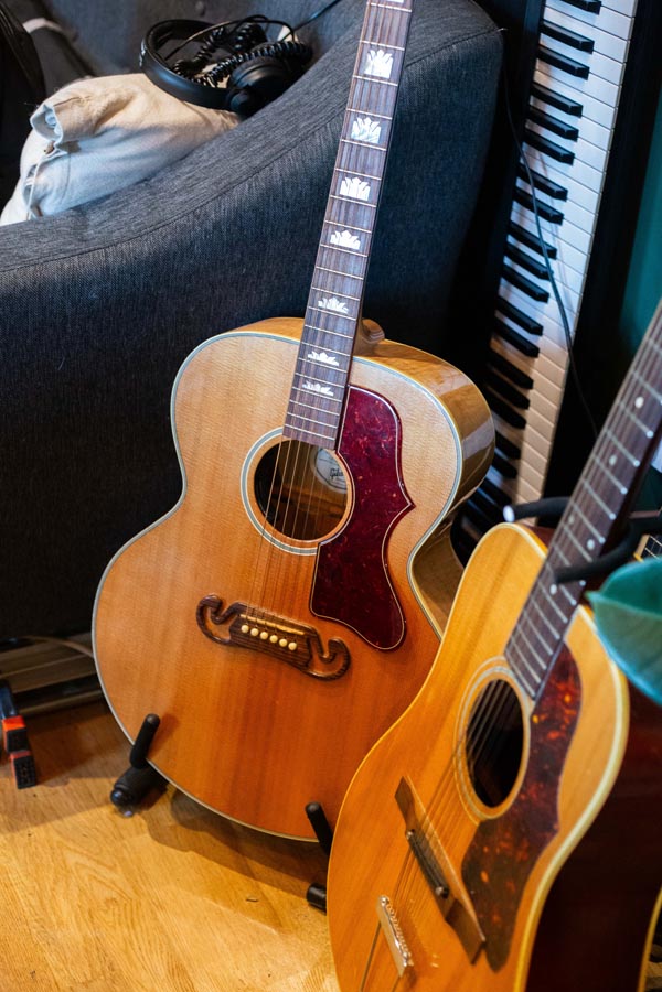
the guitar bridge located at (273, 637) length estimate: 0.2 m
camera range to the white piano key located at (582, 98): 2.1 m
